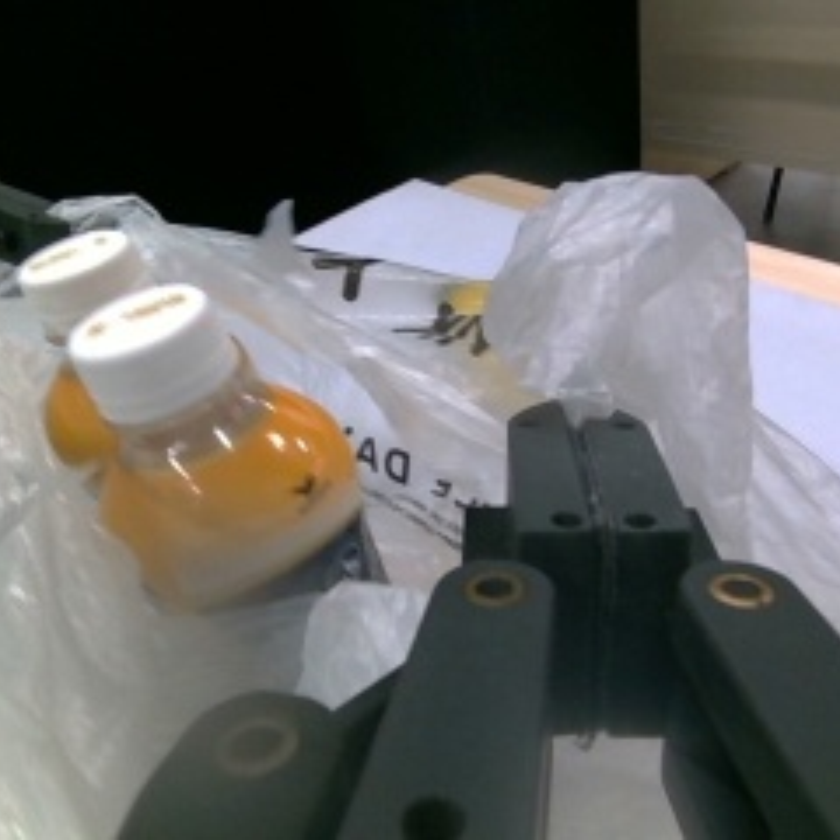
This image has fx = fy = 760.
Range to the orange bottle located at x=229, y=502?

Approximately 16cm.

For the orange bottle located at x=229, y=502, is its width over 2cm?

yes

